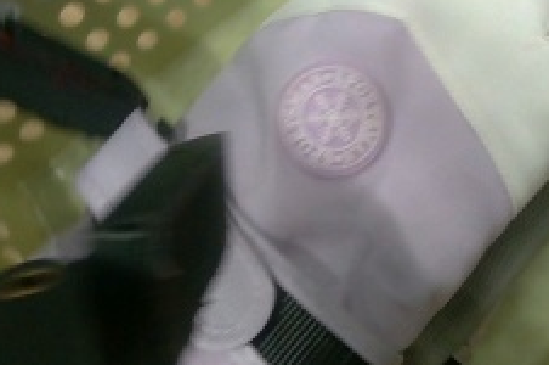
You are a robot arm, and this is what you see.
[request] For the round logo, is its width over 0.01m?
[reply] yes
